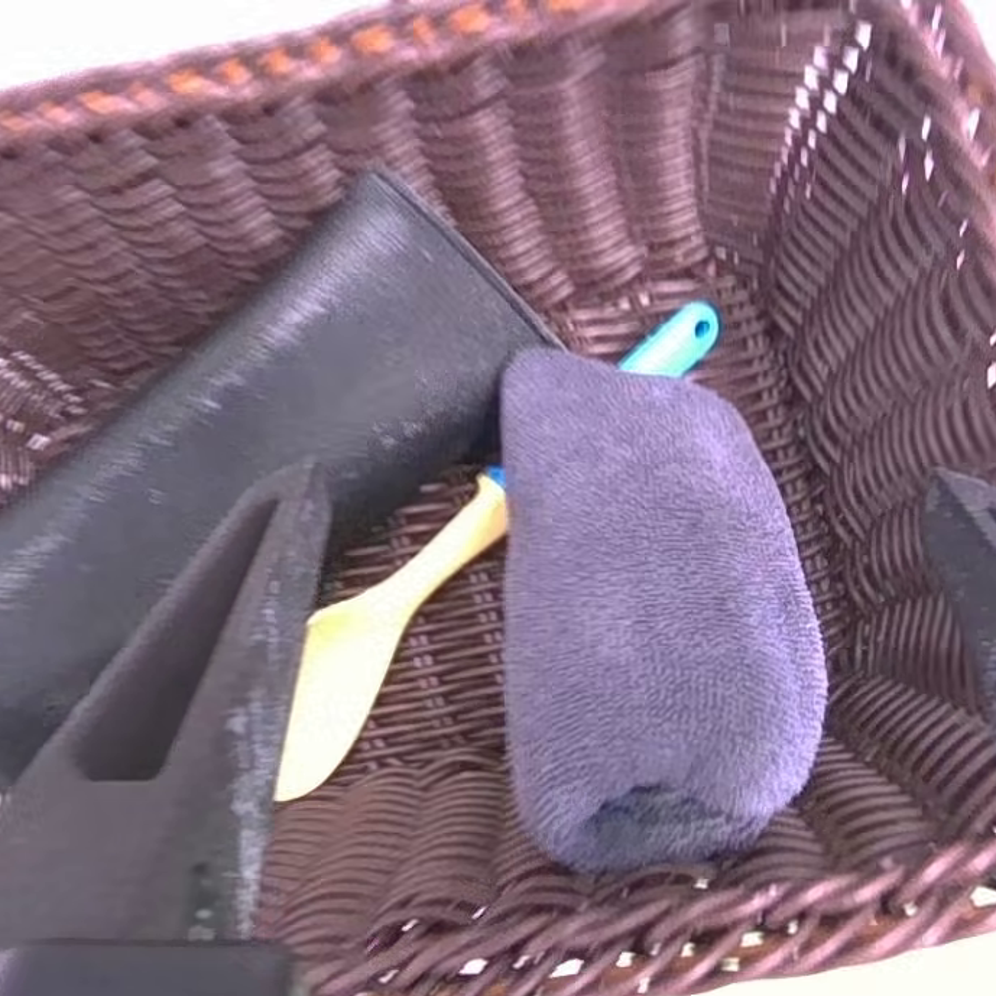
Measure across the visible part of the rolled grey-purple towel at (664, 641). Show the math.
Actual size ~ 10.7 cm
Endpoints: (662, 377), (666, 862)
Size in pixels = sqrt((666 - 662)**2 + (862 - 377)**2) = 485 px
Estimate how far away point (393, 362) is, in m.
0.226
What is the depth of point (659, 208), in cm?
25.0
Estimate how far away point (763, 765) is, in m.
0.169
